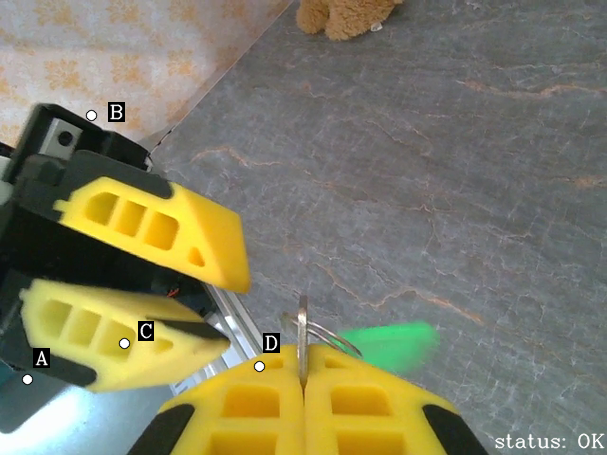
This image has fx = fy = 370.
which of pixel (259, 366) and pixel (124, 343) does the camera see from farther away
pixel (124, 343)
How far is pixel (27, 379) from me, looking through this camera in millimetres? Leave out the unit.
613
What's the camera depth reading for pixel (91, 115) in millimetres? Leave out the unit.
647
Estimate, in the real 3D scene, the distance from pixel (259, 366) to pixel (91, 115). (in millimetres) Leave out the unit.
713
